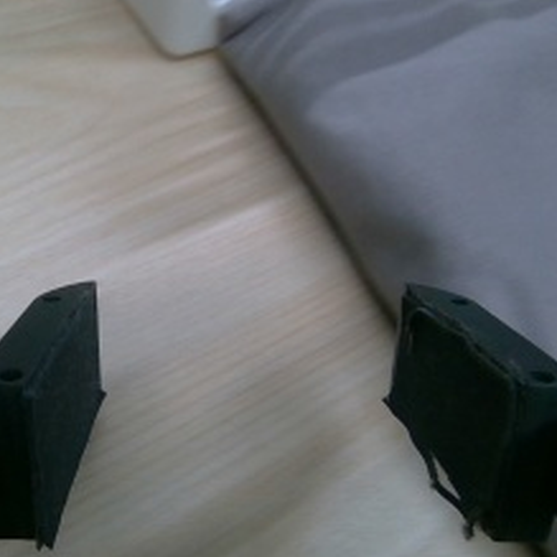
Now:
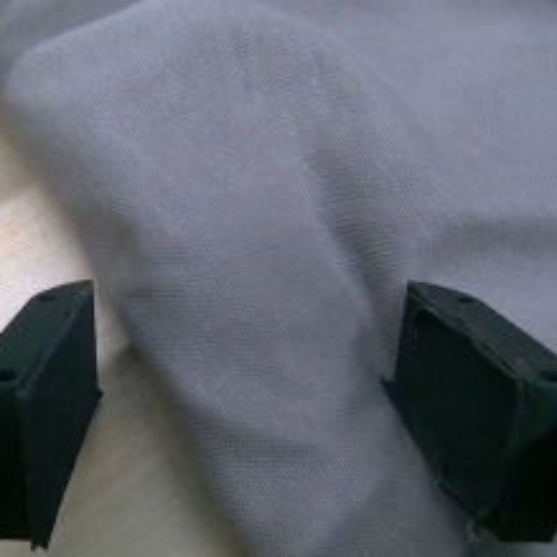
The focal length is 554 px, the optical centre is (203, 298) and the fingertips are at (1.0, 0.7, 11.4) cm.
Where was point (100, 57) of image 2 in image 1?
[410, 99]
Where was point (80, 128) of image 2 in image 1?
[388, 155]
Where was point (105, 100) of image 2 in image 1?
[413, 135]
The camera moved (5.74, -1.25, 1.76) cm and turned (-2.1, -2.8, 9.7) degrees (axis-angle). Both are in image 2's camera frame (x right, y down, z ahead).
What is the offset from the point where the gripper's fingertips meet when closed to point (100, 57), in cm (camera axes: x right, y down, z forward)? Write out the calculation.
In image 1: (410, 99)
Lens distortion: small
With the camera's turn undone = (410, 99) rotated by (2.1, 2.8, -9.7) degrees = (405, 36)
Shift in x = 405 − 100 = 305 px
Pixels from centre = 405 − 203 = 202 px
Depth = (focal length × move right − pixels from centre × move ahead) / shift = (554 × 5.74 − 202 × 1.76) / 305 = (3179.96 − 355.52) / 305 = 2824.44 / 305 = 9.3 cm
Right of the camera = (x − centre x) × depth / focal length = (100 − 203) × 9.3 / 554 = -1.7 cm
Down from the camera = (y − centre y) × depth / focal length = (57 − 298) × 9.3 / 554 = -4.0 cm
From the fingertips = (right, down, depth) − fingertips = (-1.7, -4.0, 9.3) − (1.0, 0.7, 11.4) = (-2.7, -4.7, -2.1) cm
Would closing now pinch that exact spot? no
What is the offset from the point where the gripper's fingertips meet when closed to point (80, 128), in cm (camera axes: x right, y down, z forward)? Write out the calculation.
In image 1: (388, 155)
Lens distortion: small
With the camera's turn undone = (388, 155) rotated by (2.1, 2.8, -9.7) degrees = (391, 98)
Shift in x = 391 − 80 = 311 px
Pixels from centre = 391 − 203 = 188 px
Depth = (focal length × move right − pixels from centre × move ahead) / shift = (554 × 5.74 − 188 × 1.76) / 311 = (3179.96 − 330.88) / 311 = 2849.08 / 311 = 9.2 cm
Right of the camera = (x − centre x) × depth / focal length = (80 − 203) × 9.2 / 554 = -2.0 cm
Down from the camera = (y − centre y) × depth / focal length = (128 − 298) × 9.2 / 554 = -2.8 cm
From the fingertips = (right, down, depth) − fingertips = (-2.0, -2.8, 9.2) − (1.0, 0.7, 11.4) = (-3.0, -3.5, -2.2) cm
Would closing now pinch that exact spot? no
